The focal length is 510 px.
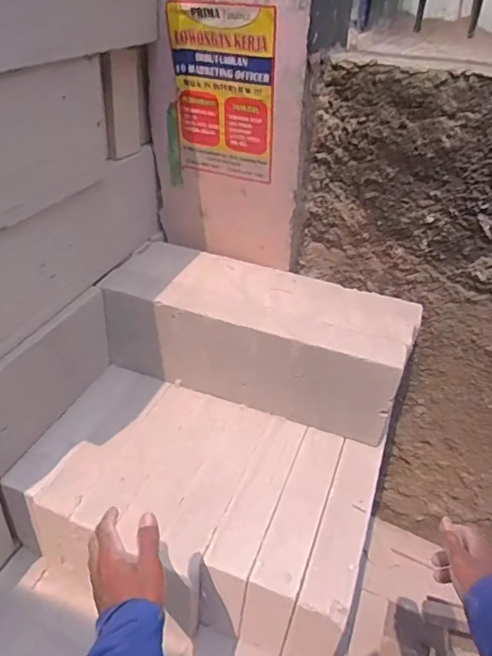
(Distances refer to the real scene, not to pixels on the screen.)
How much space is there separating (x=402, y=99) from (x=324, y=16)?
0.606ft

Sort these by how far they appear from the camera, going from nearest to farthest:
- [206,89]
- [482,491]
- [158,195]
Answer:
1. [206,89]
2. [158,195]
3. [482,491]

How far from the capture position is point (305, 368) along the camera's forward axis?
0.91 m

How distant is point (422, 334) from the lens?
1073mm

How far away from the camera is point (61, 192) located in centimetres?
81.1

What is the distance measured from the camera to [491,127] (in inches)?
32.05

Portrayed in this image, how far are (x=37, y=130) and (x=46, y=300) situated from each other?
0.926 ft

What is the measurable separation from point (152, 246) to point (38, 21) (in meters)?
0.53

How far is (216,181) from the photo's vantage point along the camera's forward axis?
1.02 m

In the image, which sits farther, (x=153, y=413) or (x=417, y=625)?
(x=417, y=625)

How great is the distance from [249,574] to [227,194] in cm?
69.5

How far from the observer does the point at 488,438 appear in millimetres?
1155

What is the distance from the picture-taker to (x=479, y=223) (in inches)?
35.26

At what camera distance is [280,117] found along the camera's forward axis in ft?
2.93

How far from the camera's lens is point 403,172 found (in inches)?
35.83

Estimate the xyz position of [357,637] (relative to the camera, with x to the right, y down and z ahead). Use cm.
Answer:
(26.5, 73.2, 120.7)

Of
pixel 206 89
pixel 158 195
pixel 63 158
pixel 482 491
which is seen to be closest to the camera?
pixel 63 158

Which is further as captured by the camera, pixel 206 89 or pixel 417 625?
pixel 417 625

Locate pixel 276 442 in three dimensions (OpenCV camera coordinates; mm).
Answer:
(58, 215, 958)

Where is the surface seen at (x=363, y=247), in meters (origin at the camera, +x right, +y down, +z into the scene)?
(0.236, -0.161, 1.022)

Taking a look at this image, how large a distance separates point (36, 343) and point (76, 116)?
0.38 metres

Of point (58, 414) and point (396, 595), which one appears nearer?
point (58, 414)

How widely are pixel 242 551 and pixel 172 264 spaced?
0.58 meters
